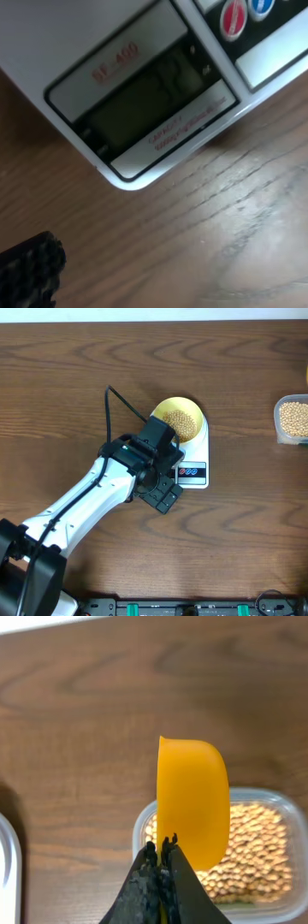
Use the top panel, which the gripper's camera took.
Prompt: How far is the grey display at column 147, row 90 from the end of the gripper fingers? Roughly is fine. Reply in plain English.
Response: Around 7 cm, I'd say.

